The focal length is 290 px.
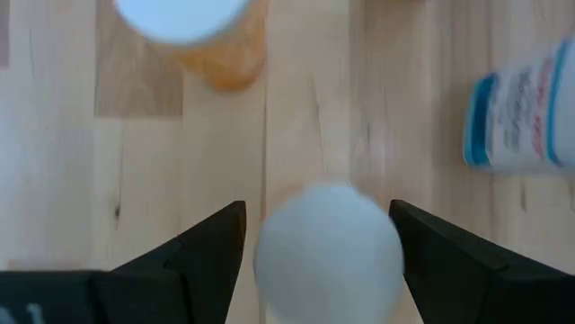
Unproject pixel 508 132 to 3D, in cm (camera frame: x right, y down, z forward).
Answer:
(9.2, -1.3, 12.3)

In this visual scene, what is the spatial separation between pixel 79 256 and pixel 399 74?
0.635 ft

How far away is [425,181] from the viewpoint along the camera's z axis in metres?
0.155

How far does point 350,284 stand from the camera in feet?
0.299

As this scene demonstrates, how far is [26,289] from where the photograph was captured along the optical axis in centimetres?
3.6

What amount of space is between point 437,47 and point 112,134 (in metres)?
0.178

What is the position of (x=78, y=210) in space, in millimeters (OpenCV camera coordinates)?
(-112, 24, 151)

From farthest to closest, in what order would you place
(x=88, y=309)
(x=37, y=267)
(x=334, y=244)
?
(x=37, y=267) → (x=334, y=244) → (x=88, y=309)

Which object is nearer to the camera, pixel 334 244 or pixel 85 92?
pixel 334 244

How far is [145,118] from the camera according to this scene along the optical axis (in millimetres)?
152

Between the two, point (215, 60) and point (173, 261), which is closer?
point (173, 261)

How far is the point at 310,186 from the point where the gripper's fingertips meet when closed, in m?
0.046

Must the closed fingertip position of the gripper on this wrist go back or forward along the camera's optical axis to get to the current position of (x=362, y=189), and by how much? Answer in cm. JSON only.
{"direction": "forward", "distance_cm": 4.6}

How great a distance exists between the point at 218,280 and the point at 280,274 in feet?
0.068

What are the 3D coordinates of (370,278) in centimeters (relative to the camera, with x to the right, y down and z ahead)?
(2.5, 3.6, 9.1)

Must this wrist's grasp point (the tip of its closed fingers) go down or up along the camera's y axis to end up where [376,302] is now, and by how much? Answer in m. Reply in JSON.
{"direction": "down", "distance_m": 0.025}

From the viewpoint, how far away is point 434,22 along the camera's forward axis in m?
0.156

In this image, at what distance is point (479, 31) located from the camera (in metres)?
0.156

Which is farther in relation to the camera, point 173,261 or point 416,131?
point 416,131

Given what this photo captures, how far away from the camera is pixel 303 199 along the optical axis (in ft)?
0.304

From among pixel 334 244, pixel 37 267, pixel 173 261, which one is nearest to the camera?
pixel 173 261

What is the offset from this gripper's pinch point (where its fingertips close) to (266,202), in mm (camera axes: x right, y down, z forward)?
(-24, 2, 44)

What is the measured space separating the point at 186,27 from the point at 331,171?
9.8cm

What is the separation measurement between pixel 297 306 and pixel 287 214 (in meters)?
0.029

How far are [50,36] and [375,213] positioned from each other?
0.601 ft

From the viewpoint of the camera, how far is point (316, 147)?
0.507ft

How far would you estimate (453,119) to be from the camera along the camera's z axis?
0.512 ft
